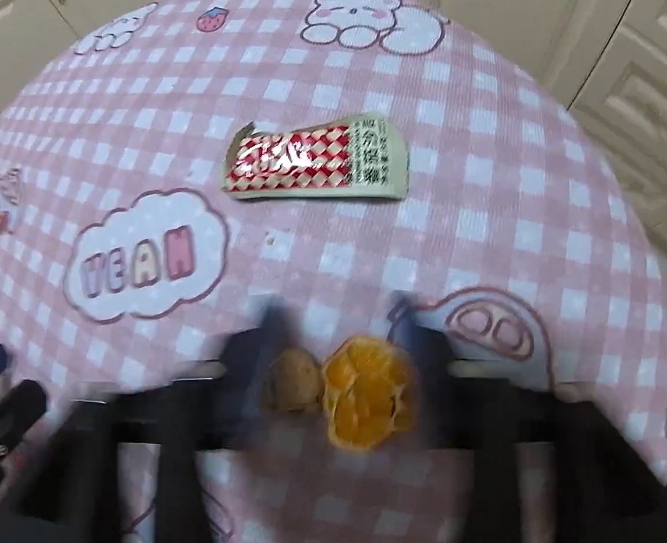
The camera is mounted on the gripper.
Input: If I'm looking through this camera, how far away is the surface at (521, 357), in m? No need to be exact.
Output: Looks like 0.12 m.
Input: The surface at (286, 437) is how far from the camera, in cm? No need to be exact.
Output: About 12 cm.
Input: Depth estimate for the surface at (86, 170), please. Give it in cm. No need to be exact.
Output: Somewhere near 16 cm.
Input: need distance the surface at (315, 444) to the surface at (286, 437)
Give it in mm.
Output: I'd say 11 mm.
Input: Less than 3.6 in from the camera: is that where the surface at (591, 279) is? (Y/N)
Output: N
